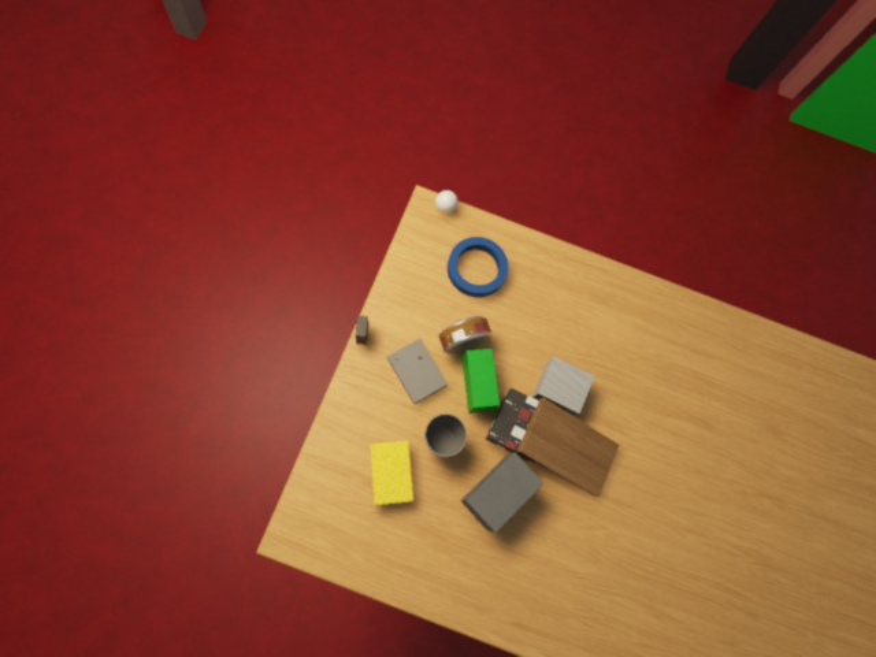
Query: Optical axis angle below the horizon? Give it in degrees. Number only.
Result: 73
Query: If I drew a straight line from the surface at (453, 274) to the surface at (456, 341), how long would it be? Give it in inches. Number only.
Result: 5.7
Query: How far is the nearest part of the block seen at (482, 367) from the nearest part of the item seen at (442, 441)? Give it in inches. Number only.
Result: 1.1
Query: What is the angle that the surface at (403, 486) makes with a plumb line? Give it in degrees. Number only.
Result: 90
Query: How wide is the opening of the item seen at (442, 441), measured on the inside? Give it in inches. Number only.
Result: 2.4
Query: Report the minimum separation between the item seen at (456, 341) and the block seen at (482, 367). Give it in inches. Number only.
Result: 0.4
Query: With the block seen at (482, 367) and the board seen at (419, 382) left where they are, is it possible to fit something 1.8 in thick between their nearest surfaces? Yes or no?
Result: no
